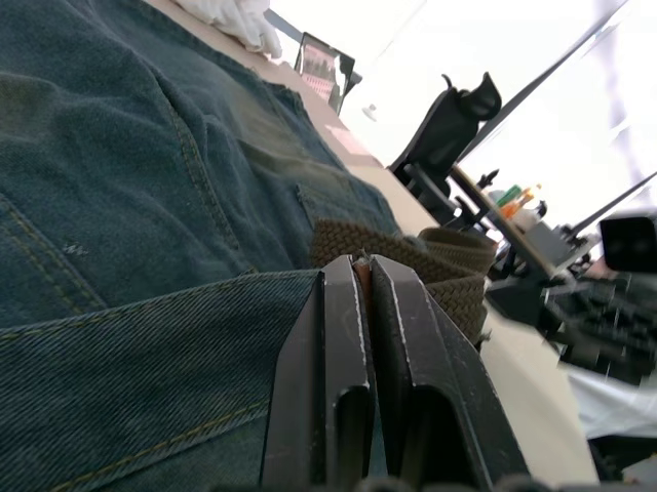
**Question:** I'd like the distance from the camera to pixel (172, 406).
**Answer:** 4.6 inches

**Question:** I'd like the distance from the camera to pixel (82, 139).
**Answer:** 6.9 inches

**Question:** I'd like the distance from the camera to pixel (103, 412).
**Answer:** 4.2 inches

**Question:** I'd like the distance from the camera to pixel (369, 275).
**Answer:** 3.6 inches

